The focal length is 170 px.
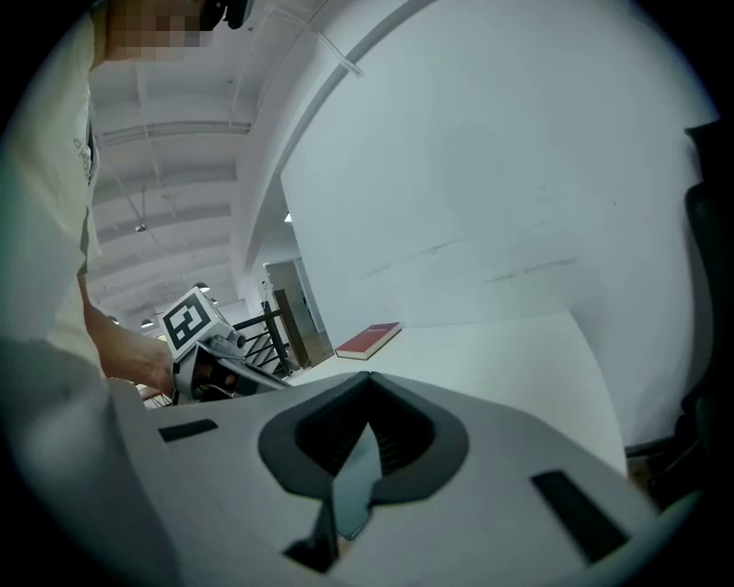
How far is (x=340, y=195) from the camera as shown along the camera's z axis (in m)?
0.806

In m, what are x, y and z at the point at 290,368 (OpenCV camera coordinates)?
(-1.141, 1.137, 2.333)

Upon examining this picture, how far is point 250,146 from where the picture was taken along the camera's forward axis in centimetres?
148.5

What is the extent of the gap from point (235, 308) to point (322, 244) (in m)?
4.760

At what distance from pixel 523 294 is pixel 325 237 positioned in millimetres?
967

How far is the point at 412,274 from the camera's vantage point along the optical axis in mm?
655

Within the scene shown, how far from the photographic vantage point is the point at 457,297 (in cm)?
55.3

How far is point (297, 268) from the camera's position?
4.322 meters

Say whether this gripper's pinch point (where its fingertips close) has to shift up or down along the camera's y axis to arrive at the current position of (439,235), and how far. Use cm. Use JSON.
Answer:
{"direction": "up", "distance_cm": 24.2}

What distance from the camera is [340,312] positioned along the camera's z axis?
1068 millimetres

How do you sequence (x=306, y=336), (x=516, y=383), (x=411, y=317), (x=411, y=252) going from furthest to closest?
(x=306, y=336) > (x=411, y=317) > (x=411, y=252) > (x=516, y=383)

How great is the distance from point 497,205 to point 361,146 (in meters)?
0.609

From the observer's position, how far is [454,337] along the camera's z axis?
0.500 meters

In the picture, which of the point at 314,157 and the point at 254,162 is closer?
the point at 314,157

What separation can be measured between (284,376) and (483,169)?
2.755 metres

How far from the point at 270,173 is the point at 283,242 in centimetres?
318.8

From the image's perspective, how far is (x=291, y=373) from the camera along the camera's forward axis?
2.151 meters

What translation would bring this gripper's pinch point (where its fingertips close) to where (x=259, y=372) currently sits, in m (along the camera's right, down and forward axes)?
(-0.145, 0.060, 0.102)

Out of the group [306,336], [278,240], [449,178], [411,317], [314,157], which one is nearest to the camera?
[449,178]

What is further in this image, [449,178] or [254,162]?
[254,162]

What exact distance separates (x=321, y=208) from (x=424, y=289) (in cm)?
74.5

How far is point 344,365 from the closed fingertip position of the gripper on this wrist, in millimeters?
516

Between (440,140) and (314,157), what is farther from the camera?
(314,157)

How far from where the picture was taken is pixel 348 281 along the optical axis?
36.81 inches

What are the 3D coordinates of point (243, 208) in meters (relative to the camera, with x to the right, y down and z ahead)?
(-1.819, -1.234, 2.086)

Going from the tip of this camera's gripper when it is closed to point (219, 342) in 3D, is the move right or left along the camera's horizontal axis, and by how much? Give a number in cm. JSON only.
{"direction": "left", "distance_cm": 16.9}

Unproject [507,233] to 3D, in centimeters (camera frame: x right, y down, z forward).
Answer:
(39.2, -16.5, 39.7)
